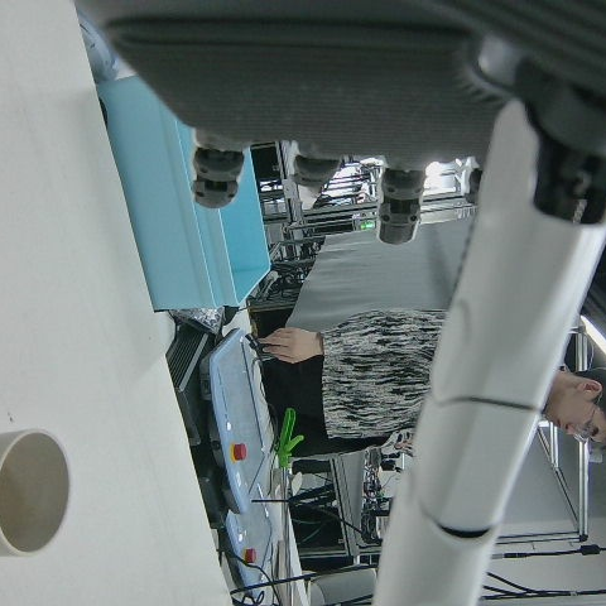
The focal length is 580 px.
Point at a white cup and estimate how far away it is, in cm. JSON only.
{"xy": [22, 514], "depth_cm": 40.1}
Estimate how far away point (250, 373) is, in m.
1.18
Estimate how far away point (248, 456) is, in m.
1.09
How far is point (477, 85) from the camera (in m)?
0.08
